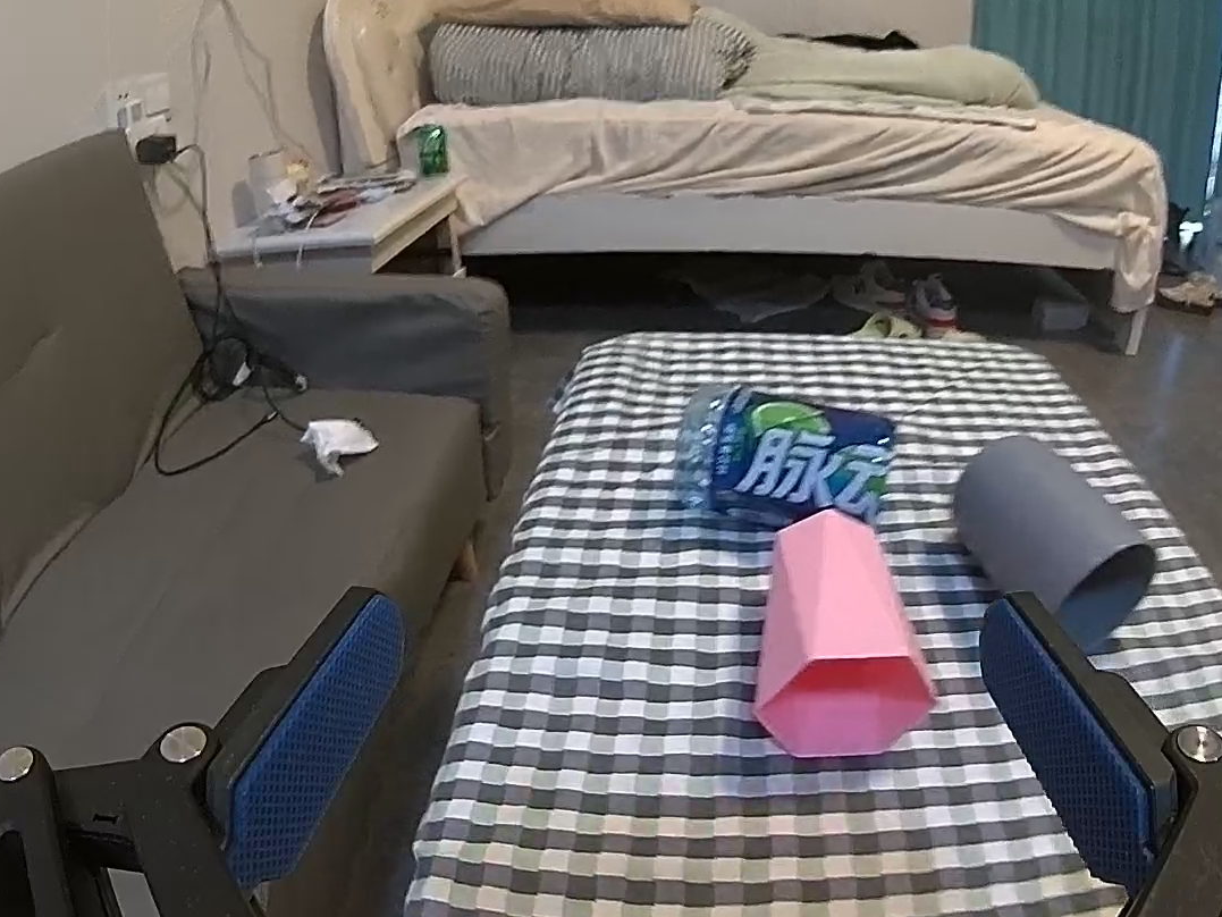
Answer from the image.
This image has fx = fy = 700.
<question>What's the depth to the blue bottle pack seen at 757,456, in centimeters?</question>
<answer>34.6</answer>
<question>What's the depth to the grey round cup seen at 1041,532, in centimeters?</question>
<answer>28.1</answer>
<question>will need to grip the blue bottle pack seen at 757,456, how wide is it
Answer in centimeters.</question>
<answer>6.5</answer>
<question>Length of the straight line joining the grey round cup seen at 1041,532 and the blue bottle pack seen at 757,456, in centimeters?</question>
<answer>14.3</answer>
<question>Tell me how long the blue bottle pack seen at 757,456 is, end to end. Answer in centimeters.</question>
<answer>10.5</answer>
